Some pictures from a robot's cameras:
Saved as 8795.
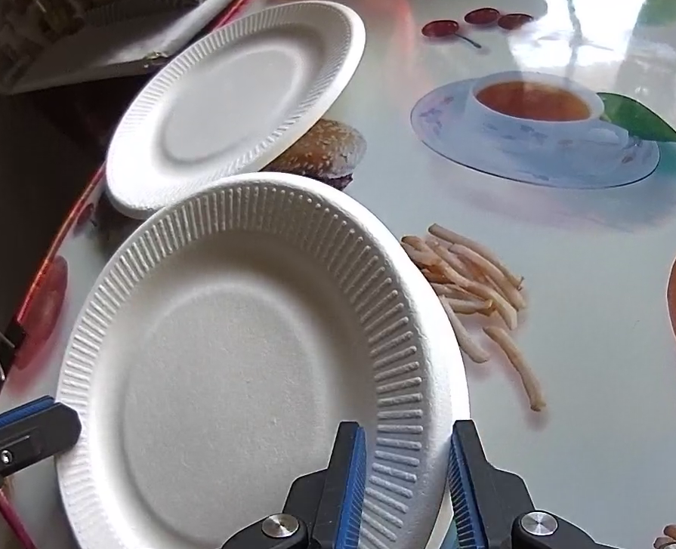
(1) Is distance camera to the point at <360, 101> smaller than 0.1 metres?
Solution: No.
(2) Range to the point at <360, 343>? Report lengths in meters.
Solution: ~0.135 metres.
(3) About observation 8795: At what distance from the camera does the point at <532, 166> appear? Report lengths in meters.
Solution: ~0.168 metres.
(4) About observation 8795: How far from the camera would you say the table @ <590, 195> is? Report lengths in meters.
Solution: ~0.153 metres.
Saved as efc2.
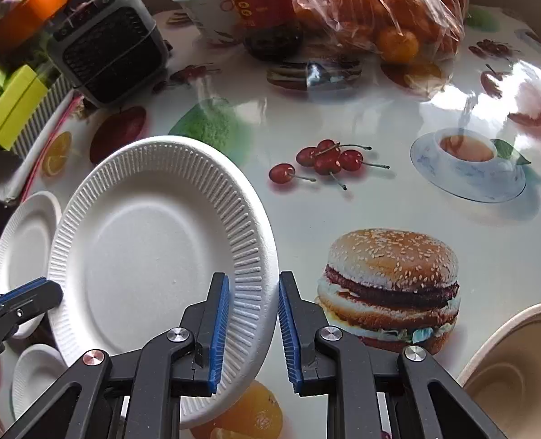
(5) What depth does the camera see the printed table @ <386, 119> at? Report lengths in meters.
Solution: ~0.202 metres.
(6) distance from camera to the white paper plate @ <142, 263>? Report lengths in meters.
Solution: ~0.151 metres.
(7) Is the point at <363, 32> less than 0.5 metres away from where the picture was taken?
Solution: Yes.
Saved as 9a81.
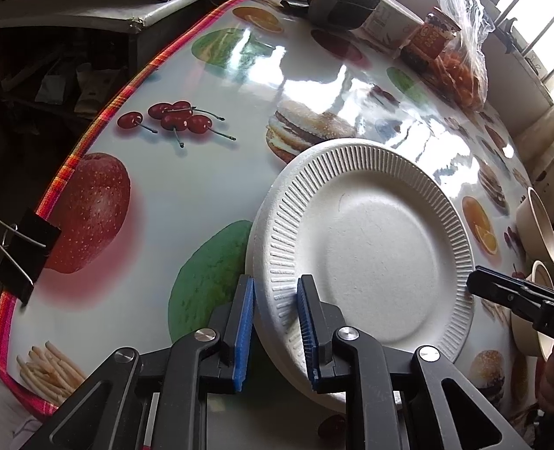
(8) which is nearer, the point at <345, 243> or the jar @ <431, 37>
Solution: The point at <345, 243>.
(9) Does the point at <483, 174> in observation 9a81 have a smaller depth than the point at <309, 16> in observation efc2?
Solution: No.
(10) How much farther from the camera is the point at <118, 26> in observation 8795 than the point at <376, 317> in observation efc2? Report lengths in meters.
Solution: 0.353 metres.
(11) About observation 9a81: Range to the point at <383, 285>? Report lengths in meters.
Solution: ~0.152 metres.
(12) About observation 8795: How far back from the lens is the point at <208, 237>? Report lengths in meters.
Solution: ~0.177 metres.
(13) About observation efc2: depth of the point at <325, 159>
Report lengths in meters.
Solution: ~0.199 metres.
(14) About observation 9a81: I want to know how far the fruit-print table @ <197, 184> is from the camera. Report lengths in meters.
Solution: ~0.157 metres.
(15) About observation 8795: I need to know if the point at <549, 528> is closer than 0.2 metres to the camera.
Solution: Yes.
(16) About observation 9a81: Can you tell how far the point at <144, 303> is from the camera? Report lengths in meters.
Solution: ~0.121 metres.
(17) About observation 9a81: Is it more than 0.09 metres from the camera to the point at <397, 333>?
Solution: Yes.
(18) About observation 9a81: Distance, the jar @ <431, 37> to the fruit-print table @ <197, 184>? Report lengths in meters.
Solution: ~0.475 metres.
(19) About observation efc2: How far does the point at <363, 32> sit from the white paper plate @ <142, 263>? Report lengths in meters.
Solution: ~0.267 metres.
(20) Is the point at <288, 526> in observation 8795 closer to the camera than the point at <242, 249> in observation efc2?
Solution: Yes.
